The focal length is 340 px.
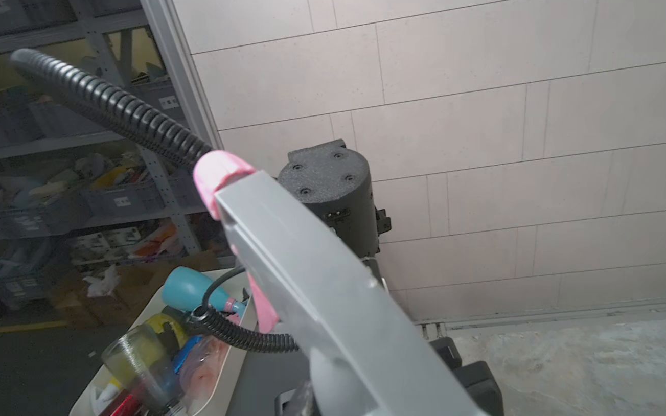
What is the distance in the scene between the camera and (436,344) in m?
0.196

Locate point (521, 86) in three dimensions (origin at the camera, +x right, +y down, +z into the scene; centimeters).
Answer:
(31.2, -18.6, 52.7)

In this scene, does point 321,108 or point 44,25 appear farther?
point 44,25

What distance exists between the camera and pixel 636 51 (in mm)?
476

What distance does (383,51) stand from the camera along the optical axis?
1.762 ft

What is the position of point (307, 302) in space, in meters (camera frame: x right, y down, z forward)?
(-0.004, 0.017, 0.067)

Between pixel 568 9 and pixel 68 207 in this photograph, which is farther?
pixel 68 207

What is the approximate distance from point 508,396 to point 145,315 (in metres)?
0.756

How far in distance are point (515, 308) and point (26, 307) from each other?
10.309ft

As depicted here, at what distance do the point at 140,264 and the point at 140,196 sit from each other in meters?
0.425

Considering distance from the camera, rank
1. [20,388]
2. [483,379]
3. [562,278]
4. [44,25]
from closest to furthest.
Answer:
[483,379], [562,278], [44,25], [20,388]

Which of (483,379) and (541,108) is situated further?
(541,108)

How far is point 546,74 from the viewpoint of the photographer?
51.2 centimetres

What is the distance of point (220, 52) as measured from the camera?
0.576 meters

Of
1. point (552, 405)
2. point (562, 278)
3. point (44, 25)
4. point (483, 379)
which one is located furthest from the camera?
point (44, 25)

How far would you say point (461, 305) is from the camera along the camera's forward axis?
760 millimetres

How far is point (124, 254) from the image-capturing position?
2.400 metres

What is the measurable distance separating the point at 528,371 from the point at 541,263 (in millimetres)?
207

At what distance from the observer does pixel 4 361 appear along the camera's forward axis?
223.2 cm

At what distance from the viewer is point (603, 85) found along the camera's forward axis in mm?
505

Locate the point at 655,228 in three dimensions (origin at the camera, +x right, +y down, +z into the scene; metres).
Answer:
(0.634, 0.037, 0.604)

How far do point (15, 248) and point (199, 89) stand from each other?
2.783 metres
